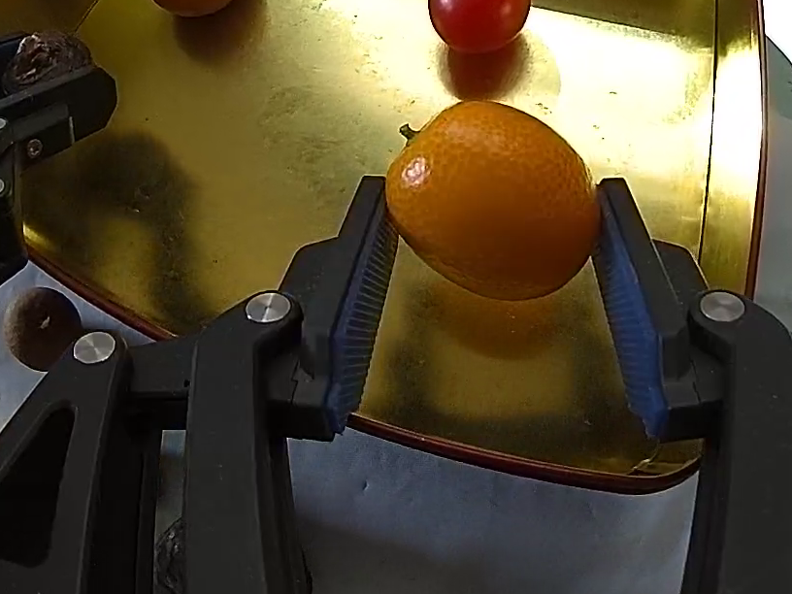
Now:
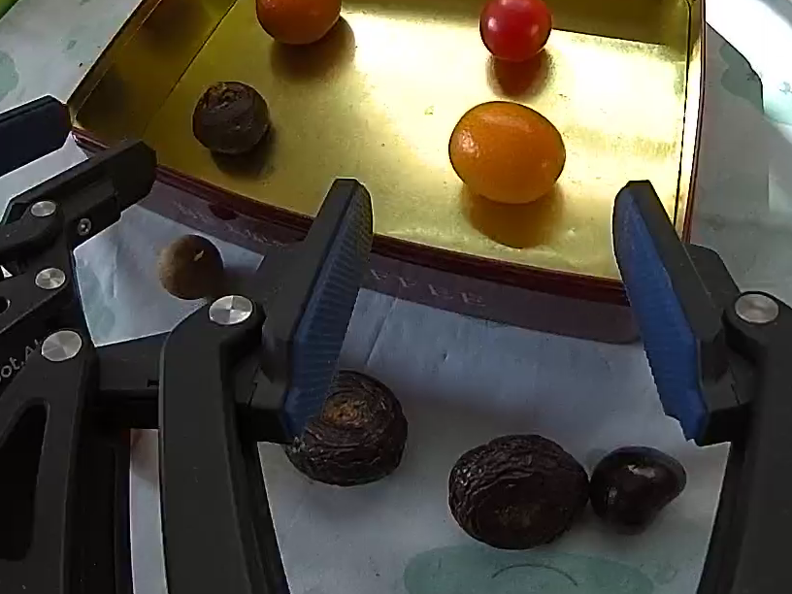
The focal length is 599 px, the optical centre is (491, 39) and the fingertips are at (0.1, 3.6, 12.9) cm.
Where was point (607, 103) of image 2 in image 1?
[602, 116]
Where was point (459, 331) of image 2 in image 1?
[384, 455]
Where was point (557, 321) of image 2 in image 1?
[522, 446]
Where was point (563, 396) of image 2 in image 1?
[524, 546]
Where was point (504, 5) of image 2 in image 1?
out of view
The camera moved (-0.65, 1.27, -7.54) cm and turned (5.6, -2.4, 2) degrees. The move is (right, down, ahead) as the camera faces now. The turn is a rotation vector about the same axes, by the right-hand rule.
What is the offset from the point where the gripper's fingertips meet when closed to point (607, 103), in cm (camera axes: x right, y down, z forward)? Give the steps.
Match in image 1: (602, 116)
Lens distortion: small
Without the rotation = (602, 116) rotated by (-5.6, 2.4, -2) degrees = (634, 173)
Parallax in y = 173 - 103 = 70 px
Pixels from centre = 173 - 39 = 134 px
Depth = (focal length · move down - pixels from centre · move ahead) / parallax = (599 · 1.27 - 134 · (-7.54)) / 70 = (760.73 - (-1010.36)) / 70 = 1771.09 / 70 = 25.3 cm
Right of the camera = (x - centre x) · depth / focal length = (607 - 491) · 25.3 / 599 = 4.9 cm
Down from the camera = (y - centre y) · depth / focal length = (103 - 39) · 25.3 / 599 = 2.7 cm
From the fingertips = (right, down, depth) - fingertips = (4.9, 2.7, 25.3) - (0.1, 3.6, 12.9) = (4.8, -0.9, 12.4) cm
If I closed now, would that point be between the fingertips? no
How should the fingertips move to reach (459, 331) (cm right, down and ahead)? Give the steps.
Match in image 1: (384, 455)
Lens distortion: too large to triangulate
Depth ≈ 18.2 cm
Right of the camera ≈ -1.1 cm
Down from the camera ≈ 9.7 cm
From the fingertips = (right, down, depth) - fingertips = (-1.1, 9.7, 18.2) - (0.1, 3.6, 12.9) = (-1.2, 6.1, 5.3) cm
If I closed now, would that point be between the fingertips? no
